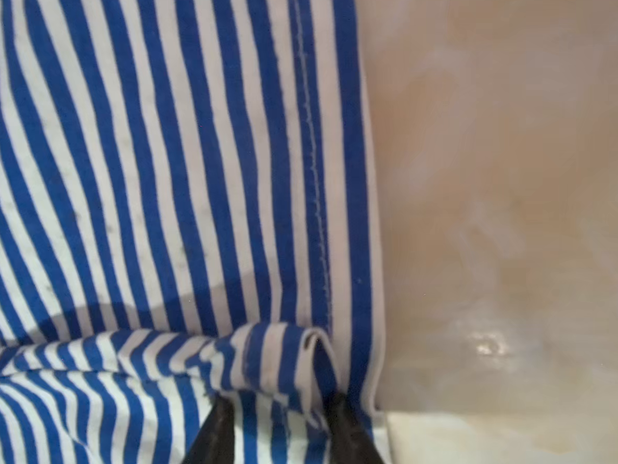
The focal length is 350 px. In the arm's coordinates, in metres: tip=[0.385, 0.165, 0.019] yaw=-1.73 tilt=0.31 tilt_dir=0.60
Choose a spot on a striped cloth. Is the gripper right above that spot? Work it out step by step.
Striped cloth: pixel (82, 146)
Where the gripper would land: (285, 421)
Error right in the picture ~ -0.056 m
Error up in the picture ~ 0.067 m
Picture right, in the arm's axes = (cos(yaw), sin(yaw)) = (cos(-1.73), sin(-1.73)) = (-0.159, -0.987)
Picture up, in the arm's axes = (-sin(yaw), cos(yaw)) = (0.987, -0.159)
Move = error right * picture right + error up * picture up = -0.056 * (-0.159, -0.987) + 0.067 * (0.987, -0.159) = (0.075, 0.045) m
Target = tip + move = (0.385, 0.165) + (0.075, 0.045) = (0.460, 0.210) m
Distance to move = sqrt(0.075**2 + 0.045**2) = 0.087 m
Lined up (within 0.02 m)? 0.087 >= 0.02, so no
